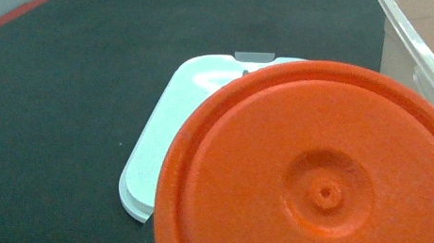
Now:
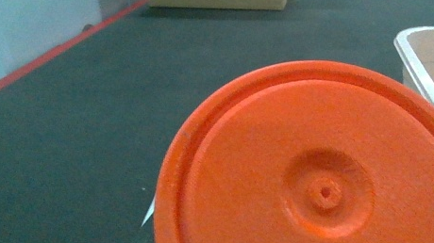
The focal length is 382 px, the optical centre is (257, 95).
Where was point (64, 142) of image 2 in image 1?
[35, 99]
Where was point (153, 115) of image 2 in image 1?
[129, 73]
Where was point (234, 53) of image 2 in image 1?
[212, 13]
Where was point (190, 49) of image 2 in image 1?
[166, 9]
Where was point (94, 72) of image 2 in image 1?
[65, 30]
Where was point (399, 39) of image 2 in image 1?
out of view
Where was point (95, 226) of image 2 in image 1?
[70, 180]
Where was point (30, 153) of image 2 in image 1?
out of view
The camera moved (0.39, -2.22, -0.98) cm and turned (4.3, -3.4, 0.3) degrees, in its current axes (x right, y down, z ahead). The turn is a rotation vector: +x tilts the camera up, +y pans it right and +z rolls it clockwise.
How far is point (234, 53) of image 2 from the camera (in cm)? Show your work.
Match in image 1: (212, 13)
Lens distortion: small
Without the rotation = (212, 13) rotated by (-4.3, 3.4, -0.3) degrees = (235, 43)
Shift in y = 43 - 53 = -10 px
Pixels from centre = 43 - 95 = -52 px
Depth = (focal length * move down - pixels from centre * move ahead) / shift = (382 * (-2.22) - (-52) * (-0.98)) / (-10) = (-848.04 - 50.96) / (-10) = -899 / (-10) = 89.9 cm
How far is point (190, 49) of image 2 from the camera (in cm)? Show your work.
Match in image 1: (166, 9)
Lens distortion: small
Without the rotation = (166, 9) rotated by (-4.3, 3.4, -0.3) degrees = (190, 40)
Shift in y = 40 - 49 = -9 px, too small to triangulate
Depth: about 90.9 cm
